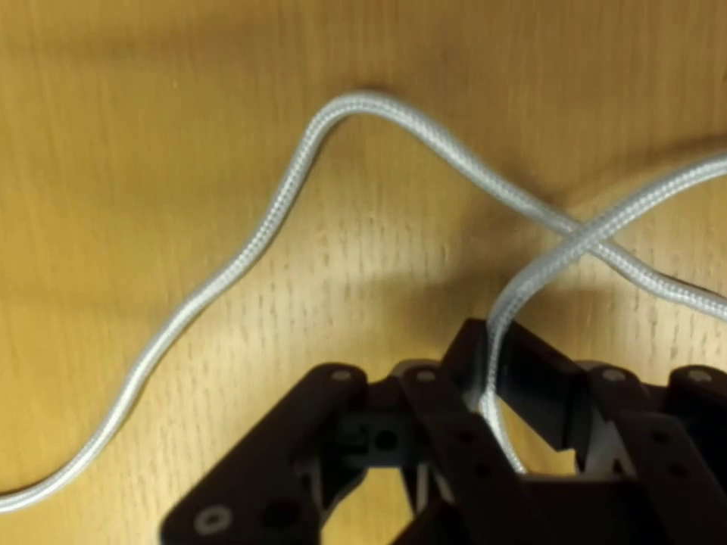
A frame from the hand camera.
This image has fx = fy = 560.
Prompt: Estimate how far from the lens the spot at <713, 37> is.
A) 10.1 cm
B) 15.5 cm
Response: B

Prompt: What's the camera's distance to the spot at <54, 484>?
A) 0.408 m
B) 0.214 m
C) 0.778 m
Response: B

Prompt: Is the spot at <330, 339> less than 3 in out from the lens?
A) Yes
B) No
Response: B

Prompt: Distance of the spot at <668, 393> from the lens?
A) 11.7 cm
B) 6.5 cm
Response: A

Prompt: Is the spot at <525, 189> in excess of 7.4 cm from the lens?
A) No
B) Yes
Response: B

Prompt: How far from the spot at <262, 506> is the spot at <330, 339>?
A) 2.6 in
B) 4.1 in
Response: B

